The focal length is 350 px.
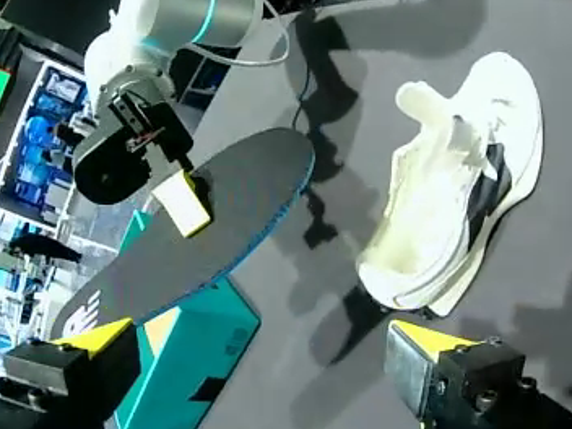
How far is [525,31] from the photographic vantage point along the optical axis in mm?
316

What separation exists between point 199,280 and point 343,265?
0.277m

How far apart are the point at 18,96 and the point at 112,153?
6552 mm

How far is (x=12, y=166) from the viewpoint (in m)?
4.418

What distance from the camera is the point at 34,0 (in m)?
1.333

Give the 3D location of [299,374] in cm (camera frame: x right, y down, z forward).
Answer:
(1.9, 21.5, 42.7)

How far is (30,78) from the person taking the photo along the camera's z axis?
4.489 metres

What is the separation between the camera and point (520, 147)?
0.873 ft

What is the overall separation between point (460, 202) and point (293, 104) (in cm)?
46.3

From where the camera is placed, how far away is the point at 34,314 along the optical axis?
4.362 meters

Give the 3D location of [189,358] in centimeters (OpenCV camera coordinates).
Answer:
(-14.1, 21.2, 46.1)

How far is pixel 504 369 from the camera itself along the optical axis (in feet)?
0.208

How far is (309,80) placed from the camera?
2.074 feet

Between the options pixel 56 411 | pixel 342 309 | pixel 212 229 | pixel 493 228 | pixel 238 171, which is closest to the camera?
pixel 56 411

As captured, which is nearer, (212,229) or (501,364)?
(501,364)

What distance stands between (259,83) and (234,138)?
15.1 centimetres

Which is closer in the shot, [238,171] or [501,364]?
[501,364]

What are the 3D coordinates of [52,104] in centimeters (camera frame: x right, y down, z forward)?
(-380.6, -176.8, 447.4)

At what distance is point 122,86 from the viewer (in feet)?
0.949

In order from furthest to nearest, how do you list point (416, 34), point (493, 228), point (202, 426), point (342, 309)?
point (202, 426)
point (416, 34)
point (342, 309)
point (493, 228)

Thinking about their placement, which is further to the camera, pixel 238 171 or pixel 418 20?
pixel 418 20

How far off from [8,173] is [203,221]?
6.290 m

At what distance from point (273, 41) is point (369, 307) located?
2.317ft
